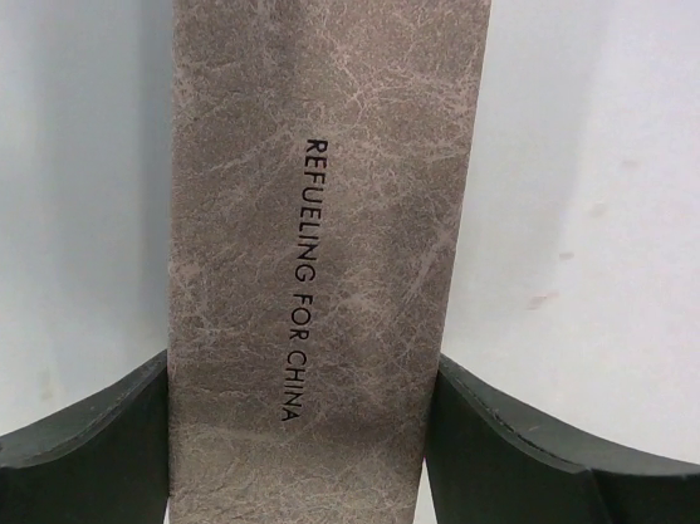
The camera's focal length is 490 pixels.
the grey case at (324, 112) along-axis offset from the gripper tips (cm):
1.7
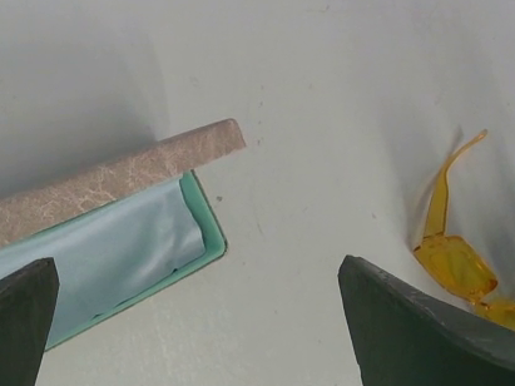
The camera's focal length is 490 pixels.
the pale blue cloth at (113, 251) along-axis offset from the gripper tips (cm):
8.0
